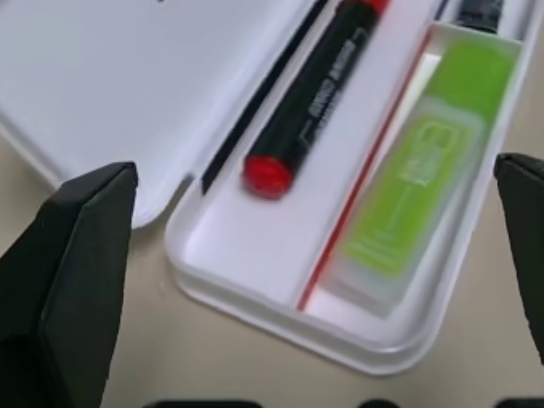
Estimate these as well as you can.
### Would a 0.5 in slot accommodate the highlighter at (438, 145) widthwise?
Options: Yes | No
No

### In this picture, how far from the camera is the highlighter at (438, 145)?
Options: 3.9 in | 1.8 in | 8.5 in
8.5 in

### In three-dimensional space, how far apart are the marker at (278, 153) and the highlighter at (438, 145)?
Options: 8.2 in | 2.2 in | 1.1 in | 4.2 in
2.2 in

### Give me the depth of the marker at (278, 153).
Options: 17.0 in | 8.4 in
8.4 in

